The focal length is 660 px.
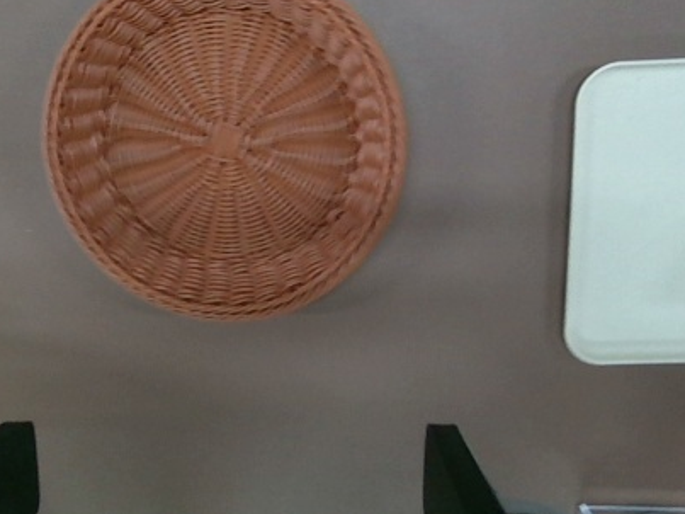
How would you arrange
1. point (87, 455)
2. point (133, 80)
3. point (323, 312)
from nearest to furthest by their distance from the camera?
point (133, 80) < point (323, 312) < point (87, 455)

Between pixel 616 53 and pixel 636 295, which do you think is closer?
pixel 616 53

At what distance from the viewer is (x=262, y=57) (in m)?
0.534

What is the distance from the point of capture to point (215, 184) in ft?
1.857

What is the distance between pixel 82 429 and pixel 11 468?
1.871ft

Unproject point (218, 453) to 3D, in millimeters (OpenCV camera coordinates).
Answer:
(-124, 195, 658)

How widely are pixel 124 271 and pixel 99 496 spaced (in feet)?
0.891

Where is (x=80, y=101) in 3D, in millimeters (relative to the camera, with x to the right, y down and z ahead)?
(-216, -128, 521)

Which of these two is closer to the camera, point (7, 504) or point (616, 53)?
point (7, 504)

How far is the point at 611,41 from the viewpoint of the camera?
1.809 feet

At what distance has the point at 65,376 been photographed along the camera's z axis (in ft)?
2.081

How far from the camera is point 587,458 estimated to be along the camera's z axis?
661 mm

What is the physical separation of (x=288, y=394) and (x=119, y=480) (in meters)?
0.202

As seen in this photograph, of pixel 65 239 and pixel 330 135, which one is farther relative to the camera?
pixel 65 239

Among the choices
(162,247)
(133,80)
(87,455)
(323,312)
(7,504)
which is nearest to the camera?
(7,504)

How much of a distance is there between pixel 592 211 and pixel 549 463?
0.816ft

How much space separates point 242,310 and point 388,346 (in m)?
0.150

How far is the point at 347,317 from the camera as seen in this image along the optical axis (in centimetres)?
61.8

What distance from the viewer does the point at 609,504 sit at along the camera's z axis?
674 millimetres

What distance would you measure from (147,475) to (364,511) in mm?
222

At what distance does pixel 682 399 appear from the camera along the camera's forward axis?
64.3 cm

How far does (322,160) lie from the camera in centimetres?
56.0

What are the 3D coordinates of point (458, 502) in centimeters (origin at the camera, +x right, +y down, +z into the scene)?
(2.0, 4.3, 12.1)
